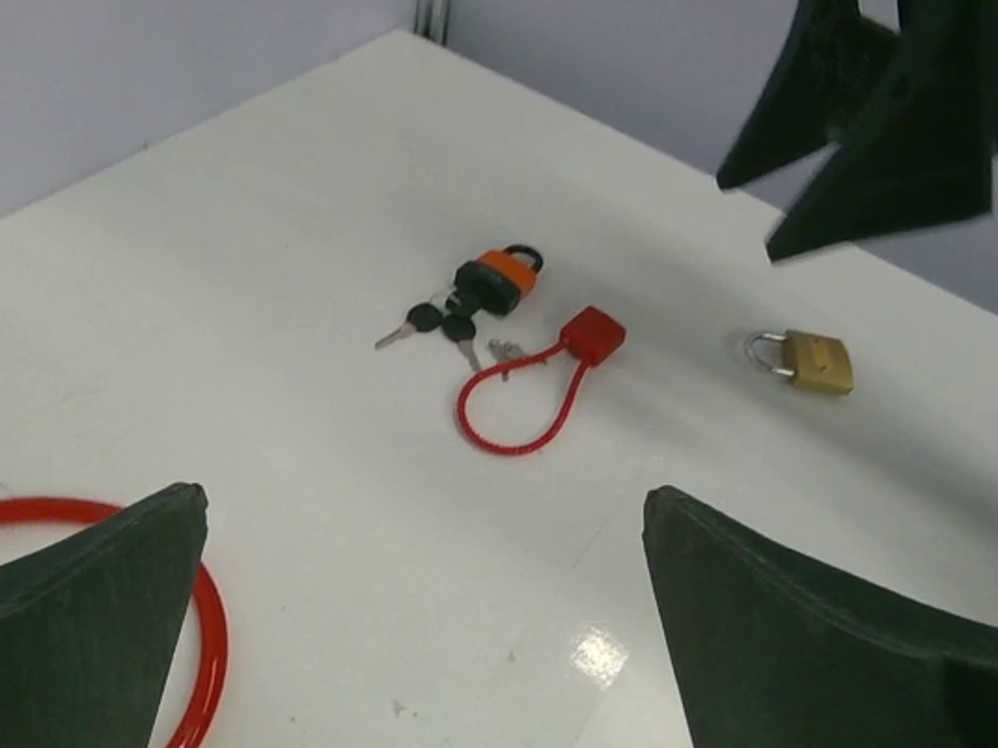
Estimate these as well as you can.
Q1. Was the camera aimed too far left to have the brass padlock centred?
A1. Yes.

Q2. With the camera held level facing north, which way from centre lies the brass padlock, west or east?
A2. East.

